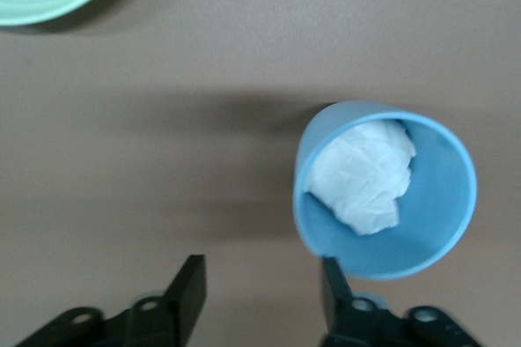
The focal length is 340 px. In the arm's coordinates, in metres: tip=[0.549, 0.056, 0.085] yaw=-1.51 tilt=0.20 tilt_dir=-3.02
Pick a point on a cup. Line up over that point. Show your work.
Cup: at (430, 217)
Spot straight below the gripper: (268, 190)
Gap right in the picture: about 0.078 m
Gap up in the picture: about 0.027 m (measured in the arm's xy plane; from this camera angle, the point appears below the landing spot)
Picture right, in the arm's axes = (cos(yaw), sin(yaw)) = (cos(-1.51), sin(-1.51)) = (0.061, -0.998)
Picture up, in the arm's axes = (-sin(yaw), cos(yaw)) = (0.998, 0.061)
Move = gap right * picture right + gap up * picture up = 0.078 * (0.061, -0.998) + 0.027 * (0.998, 0.061) = (0.032, -0.076) m
New position = tip + move = (0.549, 0.056) + (0.032, -0.076) = (0.581, -0.020) m
Distance to move = sqrt(0.032^2 + (-0.076)^2) = 0.082 m
Already lined up (within 0.02 m)? 0.082 >= 0.02, so no
